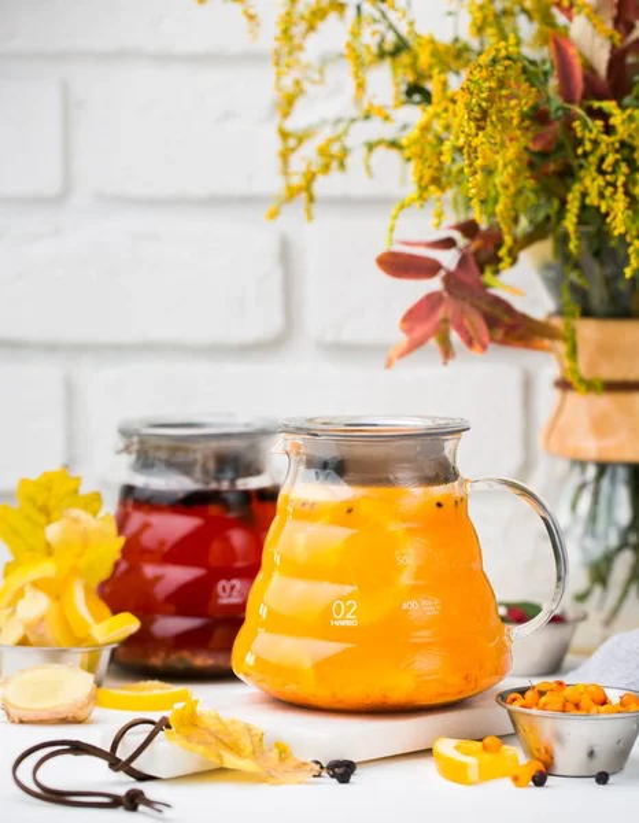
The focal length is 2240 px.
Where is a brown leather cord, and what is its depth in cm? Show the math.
Location: (103, 755)
Edge pixels: (14, 779), (152, 775)
Size in pixels = √((152 − 14)² + (779 − 775)²) = 138 px
Actual size ≈ 5.6 cm
Distance from the camera = focal length × actual size ÷ size in pixels = 2240 × 5.6 ÷ 138 = 90.9 cm
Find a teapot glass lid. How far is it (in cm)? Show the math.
Location: (373, 427)
Edge pixels: (279, 427), (469, 427)
Size in pixels = 469 − 279 = 190 px
Actual size ≈ 8.5 cm
Distance from the camera = focal length × actual size ÷ size in pixels = 2240 × 8.5 ÷ 190 = 100.2 cm
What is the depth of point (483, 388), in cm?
137.1
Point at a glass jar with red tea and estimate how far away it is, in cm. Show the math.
Location: (189, 538)
Edge pixels: (170, 672), (206, 420)
Size in pixels = √((206 − 170)² + (672 − 420)²) = 255 px
Actual size ≈ 12.6 cm
Distance from the camera = focal length × actual size ÷ size in pixels = 2240 × 12.6 ÷ 255 = 110.7 cm
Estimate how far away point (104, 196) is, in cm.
140.1
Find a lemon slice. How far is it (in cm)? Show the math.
Location: (143, 697)
Edge pixels: (98, 698), (189, 694)
Size in pixels = √((189 − 98)² + (698 − 694)²) = 91 px
Actual size ≈ 4.3 cm
Distance from the camera = focal length × actual size ÷ size in pixels = 2240 × 4.3 ÷ 91 = 105.8 cm
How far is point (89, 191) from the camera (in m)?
1.40
